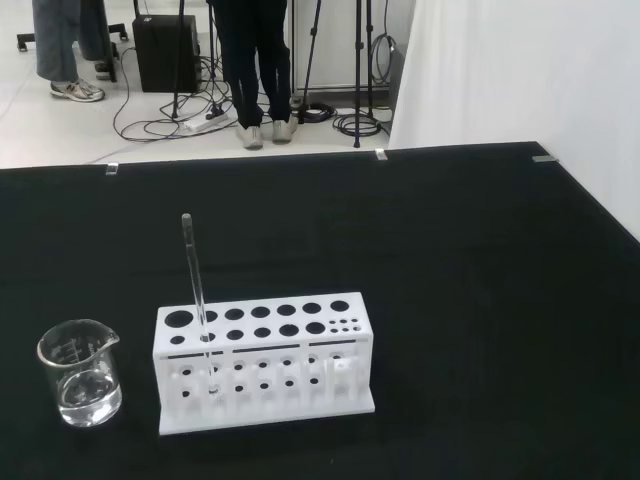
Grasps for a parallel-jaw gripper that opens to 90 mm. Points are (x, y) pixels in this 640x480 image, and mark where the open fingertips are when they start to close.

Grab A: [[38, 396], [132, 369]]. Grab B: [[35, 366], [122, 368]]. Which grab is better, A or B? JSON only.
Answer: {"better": "B", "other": "slips"}

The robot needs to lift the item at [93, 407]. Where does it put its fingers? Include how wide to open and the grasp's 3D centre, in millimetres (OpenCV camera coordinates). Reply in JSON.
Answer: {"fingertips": [[35, 374], [127, 345]], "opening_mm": 90, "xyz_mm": [-246, 122, 630]}

